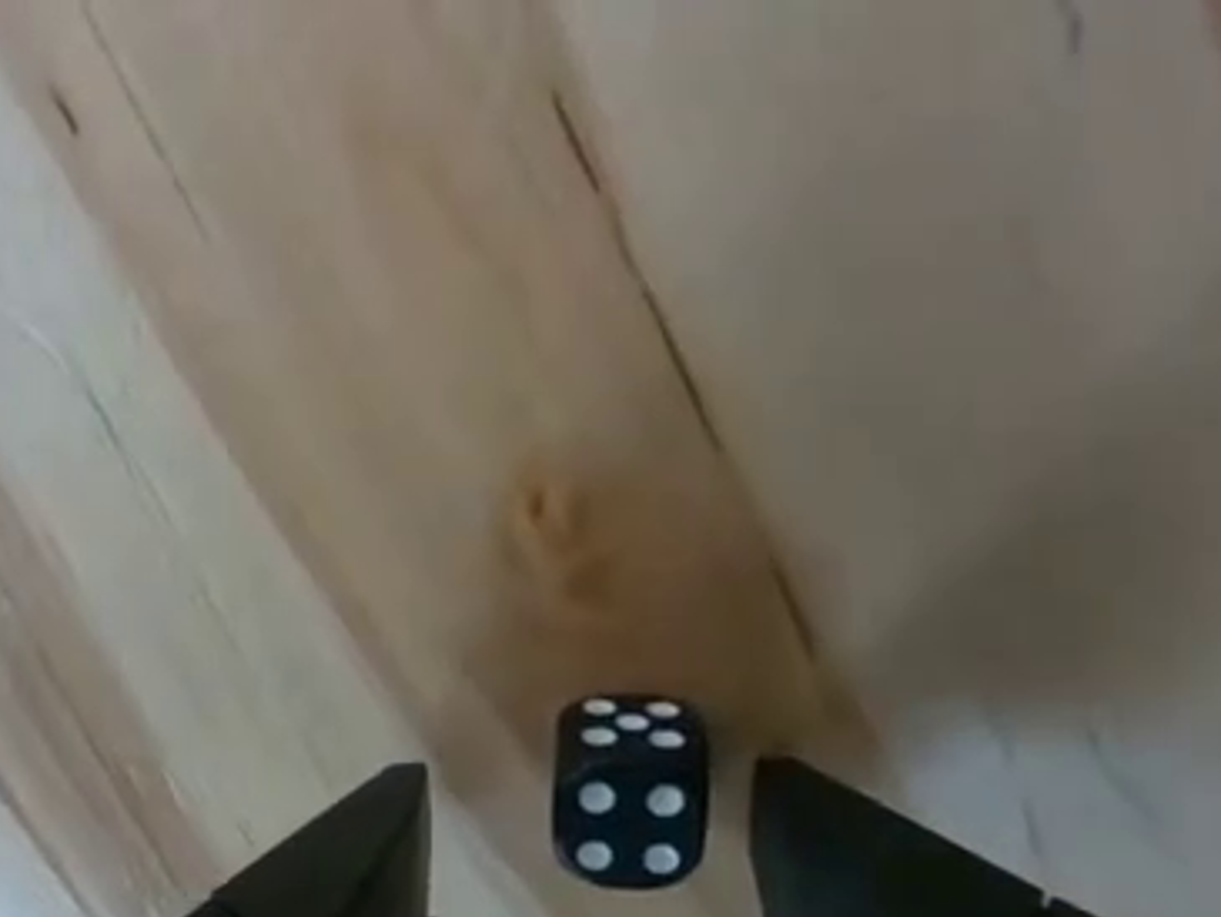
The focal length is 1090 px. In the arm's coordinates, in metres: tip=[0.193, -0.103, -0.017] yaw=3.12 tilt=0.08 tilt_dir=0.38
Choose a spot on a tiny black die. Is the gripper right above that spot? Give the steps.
Tiny black die: pixel (627, 794)
Spot straight below the gripper: (604, 802)
Error right in the picture ≈ 0.002 m
Error up in the picture ≈ 0.010 m
Picture right, in the arm's axes = (cos(yaw), sin(yaw)) = (cos(3.12), sin(3.12)) = (-1.000, 0.022)
Picture up, in the arm's axes = (-sin(yaw), cos(yaw)) = (-0.022, -1.000)
Move = error right × picture right + error up × picture up = 0.002 × (-1.000, 0.022) + 0.010 × (-0.022, -1.000) = (-0.002, -0.010) m
New position = tip + move = (0.193, -0.103) + (-0.002, -0.010) = (0.191, -0.113) m
Distance to move = √((-0.002)² + (-0.010)²) = 0.010 m
Lined up (within 0.02 m)? 0.010 < 0.02, so yes
